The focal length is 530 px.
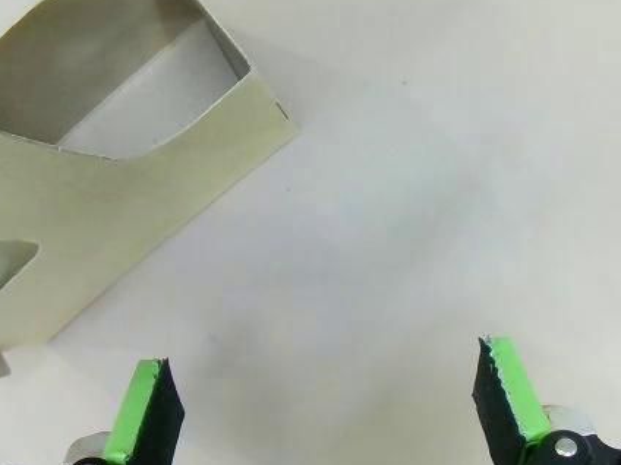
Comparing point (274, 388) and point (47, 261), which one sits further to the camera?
point (274, 388)

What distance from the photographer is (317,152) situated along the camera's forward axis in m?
0.250

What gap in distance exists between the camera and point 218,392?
250 millimetres

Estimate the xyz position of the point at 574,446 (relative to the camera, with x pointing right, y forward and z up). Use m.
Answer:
(0.051, 0.088, -0.042)

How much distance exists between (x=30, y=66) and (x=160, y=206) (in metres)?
0.088

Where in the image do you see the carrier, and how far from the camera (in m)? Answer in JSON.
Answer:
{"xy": [69, 201], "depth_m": 0.165}

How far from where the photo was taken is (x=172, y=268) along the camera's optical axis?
257 millimetres

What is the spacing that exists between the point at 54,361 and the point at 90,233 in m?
0.117

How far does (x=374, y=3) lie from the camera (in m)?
0.250

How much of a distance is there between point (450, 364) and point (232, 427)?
110 millimetres

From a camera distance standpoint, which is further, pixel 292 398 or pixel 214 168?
pixel 292 398

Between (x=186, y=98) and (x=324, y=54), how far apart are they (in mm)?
73

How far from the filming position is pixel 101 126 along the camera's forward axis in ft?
0.875

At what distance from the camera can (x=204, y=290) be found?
254 mm

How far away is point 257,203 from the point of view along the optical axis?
253mm

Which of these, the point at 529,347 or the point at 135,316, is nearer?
the point at 529,347

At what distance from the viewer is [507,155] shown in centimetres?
23.6

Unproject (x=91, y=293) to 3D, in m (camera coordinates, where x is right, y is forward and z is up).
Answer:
(-0.109, 0.249, -0.031)
